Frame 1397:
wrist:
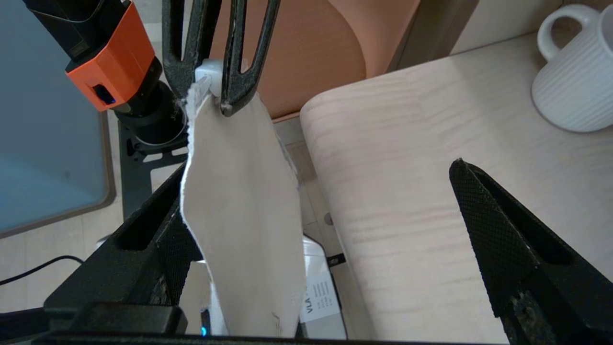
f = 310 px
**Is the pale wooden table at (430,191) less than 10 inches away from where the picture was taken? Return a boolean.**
false

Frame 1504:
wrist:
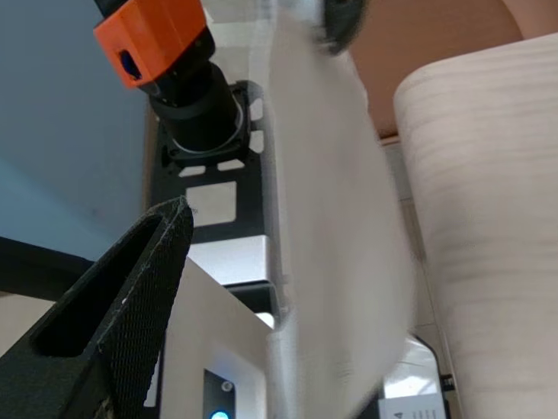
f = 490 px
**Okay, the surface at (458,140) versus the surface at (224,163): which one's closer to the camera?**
the surface at (458,140)

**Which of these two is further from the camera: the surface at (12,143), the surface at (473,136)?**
the surface at (12,143)

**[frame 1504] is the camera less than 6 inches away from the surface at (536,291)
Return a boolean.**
false

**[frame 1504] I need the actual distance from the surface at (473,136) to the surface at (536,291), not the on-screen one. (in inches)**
approx. 4.7 inches

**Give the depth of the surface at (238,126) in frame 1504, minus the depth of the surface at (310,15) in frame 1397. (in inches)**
-9.1 inches

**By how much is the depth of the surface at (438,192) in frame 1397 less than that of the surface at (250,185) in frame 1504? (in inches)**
10.3 inches

